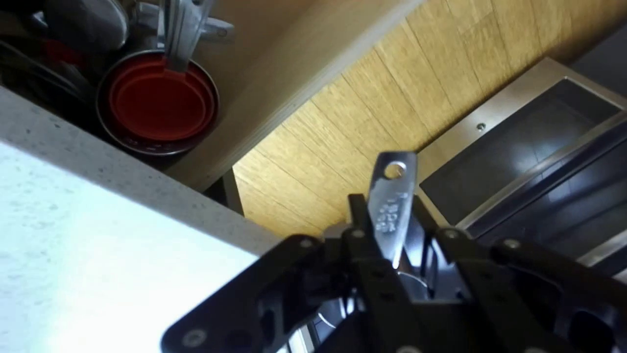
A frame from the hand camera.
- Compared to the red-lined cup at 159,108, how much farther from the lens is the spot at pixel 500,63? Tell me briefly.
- Roughly 104.4 centimeters.
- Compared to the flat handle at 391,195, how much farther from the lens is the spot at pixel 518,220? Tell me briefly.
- Roughly 127.8 centimeters.
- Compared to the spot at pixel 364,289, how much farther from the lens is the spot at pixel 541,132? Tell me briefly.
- Roughly 129.4 centimeters.
